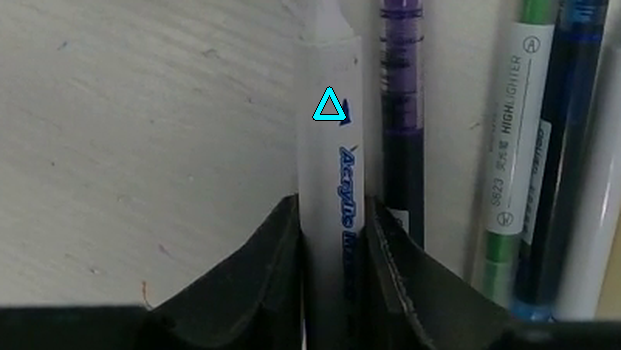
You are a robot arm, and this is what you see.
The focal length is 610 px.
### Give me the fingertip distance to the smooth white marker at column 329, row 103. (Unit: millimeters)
44 mm in a straight line.

